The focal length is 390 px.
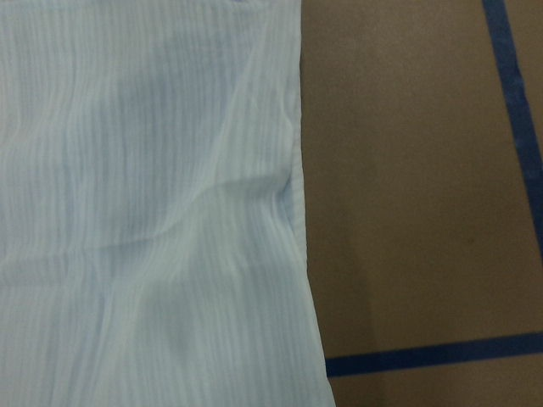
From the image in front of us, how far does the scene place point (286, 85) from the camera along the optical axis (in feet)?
0.64

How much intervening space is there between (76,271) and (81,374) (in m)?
0.06

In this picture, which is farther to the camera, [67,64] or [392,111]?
[67,64]

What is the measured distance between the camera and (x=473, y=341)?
185 millimetres

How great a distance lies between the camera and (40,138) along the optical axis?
0.23 metres

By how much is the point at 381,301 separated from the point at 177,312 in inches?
4.10

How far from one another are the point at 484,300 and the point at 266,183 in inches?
4.65

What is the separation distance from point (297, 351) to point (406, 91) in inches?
5.47

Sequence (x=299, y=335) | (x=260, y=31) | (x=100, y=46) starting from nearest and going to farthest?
(x=299, y=335), (x=260, y=31), (x=100, y=46)

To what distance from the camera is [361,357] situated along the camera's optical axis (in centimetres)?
19.4

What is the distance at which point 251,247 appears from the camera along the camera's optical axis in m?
0.20

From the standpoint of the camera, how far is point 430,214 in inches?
7.58

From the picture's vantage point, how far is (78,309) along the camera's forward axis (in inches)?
8.68

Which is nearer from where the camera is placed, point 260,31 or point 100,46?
point 260,31

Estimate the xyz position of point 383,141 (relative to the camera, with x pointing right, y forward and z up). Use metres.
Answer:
(0.056, 0.199, 0.031)

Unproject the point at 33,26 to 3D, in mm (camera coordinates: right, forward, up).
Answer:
(-147, 240, 108)

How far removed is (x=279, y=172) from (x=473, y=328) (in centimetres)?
11.9

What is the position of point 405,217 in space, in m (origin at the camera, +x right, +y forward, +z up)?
(0.066, 0.195, -0.008)

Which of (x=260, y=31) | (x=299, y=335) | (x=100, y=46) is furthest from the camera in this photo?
(x=100, y=46)

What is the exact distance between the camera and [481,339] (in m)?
0.18

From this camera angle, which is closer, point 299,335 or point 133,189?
point 299,335

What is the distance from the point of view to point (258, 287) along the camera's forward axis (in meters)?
0.19

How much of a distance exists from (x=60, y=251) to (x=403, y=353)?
194mm
